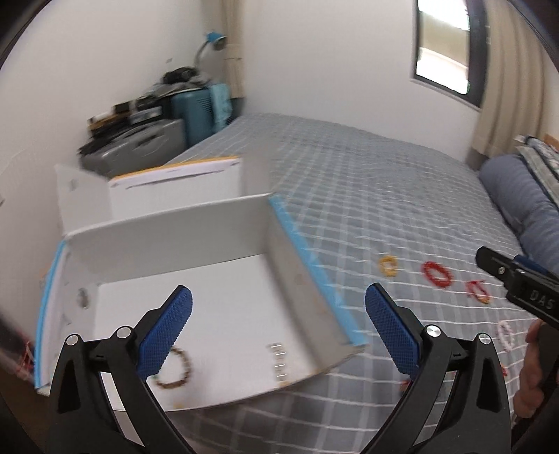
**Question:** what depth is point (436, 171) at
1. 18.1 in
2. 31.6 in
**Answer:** 2

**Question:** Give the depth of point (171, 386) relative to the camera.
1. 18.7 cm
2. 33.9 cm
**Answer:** 1

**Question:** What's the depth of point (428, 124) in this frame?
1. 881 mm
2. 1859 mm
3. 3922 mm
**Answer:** 1

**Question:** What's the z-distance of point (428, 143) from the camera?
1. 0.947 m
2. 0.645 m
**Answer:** 1

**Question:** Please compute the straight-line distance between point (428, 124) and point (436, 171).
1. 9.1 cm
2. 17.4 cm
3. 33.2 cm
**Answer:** 3

